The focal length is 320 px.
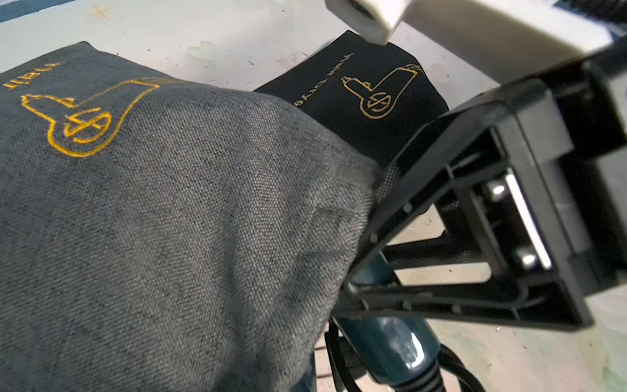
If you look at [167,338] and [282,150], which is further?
[282,150]

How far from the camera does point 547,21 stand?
112 millimetres

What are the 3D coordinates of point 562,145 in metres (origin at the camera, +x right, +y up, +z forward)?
(0.066, 0.012, 0.098)

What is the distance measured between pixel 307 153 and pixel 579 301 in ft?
0.29

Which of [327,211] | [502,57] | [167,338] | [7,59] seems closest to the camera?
[167,338]

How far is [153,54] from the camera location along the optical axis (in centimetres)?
35.2

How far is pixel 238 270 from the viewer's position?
0.10 metres

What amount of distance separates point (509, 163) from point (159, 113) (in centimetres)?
11.4

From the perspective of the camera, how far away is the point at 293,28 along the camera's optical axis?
0.43 metres

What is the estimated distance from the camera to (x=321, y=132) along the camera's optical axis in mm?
128

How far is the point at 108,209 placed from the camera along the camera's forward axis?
0.10 metres

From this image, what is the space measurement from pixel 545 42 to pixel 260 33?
0.36 m

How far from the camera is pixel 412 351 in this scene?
0.11 meters

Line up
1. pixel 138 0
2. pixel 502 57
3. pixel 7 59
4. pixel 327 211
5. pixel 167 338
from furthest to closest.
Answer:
pixel 138 0, pixel 7 59, pixel 502 57, pixel 327 211, pixel 167 338

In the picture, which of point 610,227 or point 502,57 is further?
point 502,57

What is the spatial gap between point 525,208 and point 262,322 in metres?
0.08

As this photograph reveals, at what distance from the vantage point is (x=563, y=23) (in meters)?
0.11

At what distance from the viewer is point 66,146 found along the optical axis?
0.11 meters

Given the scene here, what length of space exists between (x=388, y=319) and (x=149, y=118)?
11.0 cm

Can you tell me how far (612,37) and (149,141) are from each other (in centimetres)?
14.6

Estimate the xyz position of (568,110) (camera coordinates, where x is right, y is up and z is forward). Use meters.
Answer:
(0.070, 0.022, 0.103)

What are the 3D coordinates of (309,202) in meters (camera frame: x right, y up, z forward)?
(-0.002, -0.003, 0.111)
